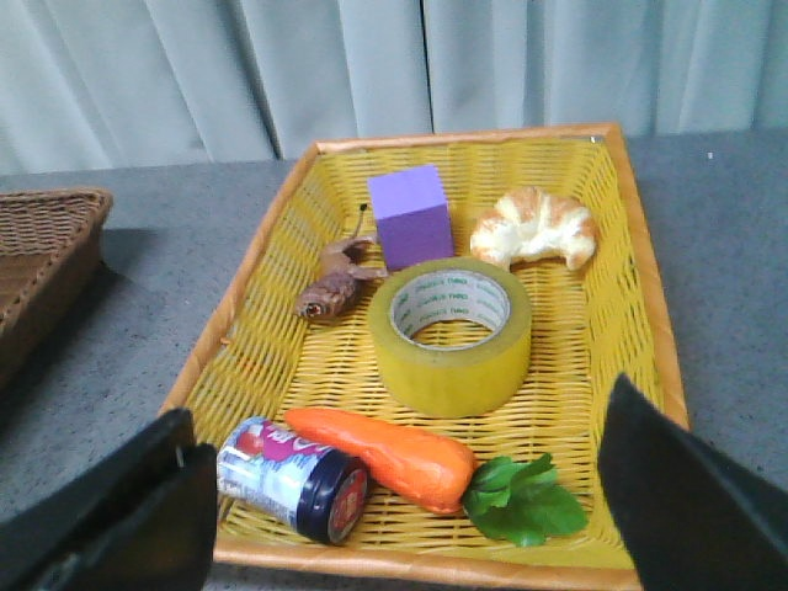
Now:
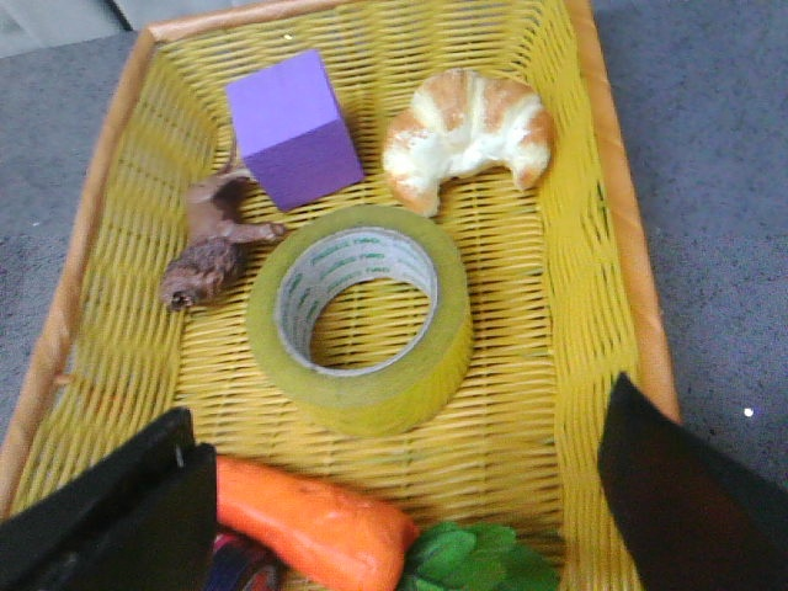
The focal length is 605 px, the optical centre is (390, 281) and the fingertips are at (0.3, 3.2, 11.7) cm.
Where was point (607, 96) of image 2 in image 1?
[638, 205]
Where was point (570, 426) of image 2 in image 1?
[602, 420]
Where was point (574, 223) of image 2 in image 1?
[611, 284]
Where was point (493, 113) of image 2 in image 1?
[555, 215]
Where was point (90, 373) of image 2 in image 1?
[242, 344]
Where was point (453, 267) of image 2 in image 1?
[521, 297]
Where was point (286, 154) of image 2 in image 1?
[404, 223]
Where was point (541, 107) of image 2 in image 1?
[590, 216]
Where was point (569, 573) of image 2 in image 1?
[595, 517]
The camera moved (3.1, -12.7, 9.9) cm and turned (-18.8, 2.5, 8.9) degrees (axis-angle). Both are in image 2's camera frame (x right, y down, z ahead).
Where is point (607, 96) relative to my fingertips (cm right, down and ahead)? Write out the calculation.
Same point in image 1: (638, 205)
Lens distortion: small
Without the rotation = (638, 205) rotated by (18.8, -2.5, -8.9) degrees = (601, -51)
Shift in y = -51 - 96 = -147 px
Pixels from centre = -51 - 281 = -332 px
Depth = (focal length × move down - pixels from centre × move ahead) / shift = (605 × (-12.7) - (-332) × 9.9) / (-147) = (-7683.5 - (-3286.8)) / (-147) = -4396.7 / (-147) = 29.9 cm
Right of the camera = (x - centre x) × depth / focal length = (607 - 390) × 29.9 / 605 = 10.7 cm
Down from the camera = (y - centre y) × depth / focal length = (96 - 281) × 29.9 / 605 = -9.1 cm
Offset = (right, down, depth) - fingertips = (10.7, -9.1, 29.9) - (0.3, 3.2, 11.7) = (10.4, -12.3, 18.2) cm
Between the fingers? no
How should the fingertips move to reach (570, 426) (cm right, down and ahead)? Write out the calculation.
Same point in image 1: (602, 420)
Lens distortion: small
Without the rotation = (602, 420) rotated by (18.8, -2.5, -8.9) degrees = (573, 188)
Shift in y = 188 - 426 = -238 px
Pixels from centre = 188 - 281 = -93 px
Depth = (focal length × move down - pixels from centre × move ahead) / shift = (605 × (-12.7) - (-93) × 9.9) / (-238) = (-7683.5 - (-920.7)) / (-238) = -6762.8 / (-238) = 28.4 cm
Right of the camera = (x - centre x) × depth / focal length = (570 - 390) × 28.4 / 605 = 8.4 cm
Down from the camera = (y - centre y) × depth / focal length = (426 - 281) × 28.4 / 605 = 6.8 cm
Offset = (right, down, depth) - fingertips = (8.4, 6.8, 28.4) - (0.3, 3.2, 11.7) = (8.1, 3.6, 16.7) cm
Between the fingers? no
